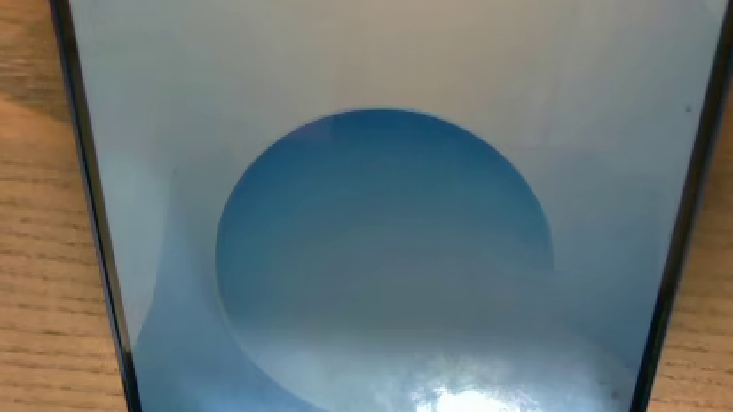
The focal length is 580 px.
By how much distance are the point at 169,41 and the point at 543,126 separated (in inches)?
1.80

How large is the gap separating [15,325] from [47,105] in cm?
4.1

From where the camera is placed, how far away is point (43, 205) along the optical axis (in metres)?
0.09

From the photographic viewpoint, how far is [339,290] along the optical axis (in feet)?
0.26

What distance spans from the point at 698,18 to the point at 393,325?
0.05 meters

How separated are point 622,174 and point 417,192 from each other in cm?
2.6

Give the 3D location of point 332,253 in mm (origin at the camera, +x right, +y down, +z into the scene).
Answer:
(-4, 6, 77)

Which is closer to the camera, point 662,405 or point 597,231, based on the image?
point 597,231

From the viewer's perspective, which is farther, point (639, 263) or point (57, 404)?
point (57, 404)

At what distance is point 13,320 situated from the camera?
0.10m

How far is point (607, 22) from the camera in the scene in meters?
0.07

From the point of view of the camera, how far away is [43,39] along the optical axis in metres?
0.08

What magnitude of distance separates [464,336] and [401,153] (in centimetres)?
2.7

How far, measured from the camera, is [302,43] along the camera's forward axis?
69 millimetres

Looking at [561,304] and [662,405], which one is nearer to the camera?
[561,304]

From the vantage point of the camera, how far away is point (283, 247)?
7.7 centimetres

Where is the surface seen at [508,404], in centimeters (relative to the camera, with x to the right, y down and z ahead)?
(2.1, 2.9, 8.2)

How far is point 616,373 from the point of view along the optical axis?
7.9cm

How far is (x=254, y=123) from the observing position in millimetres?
72

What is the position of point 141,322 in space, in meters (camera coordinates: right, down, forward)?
(-0.032, 0.016, 0.081)

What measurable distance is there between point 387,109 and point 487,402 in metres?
0.04
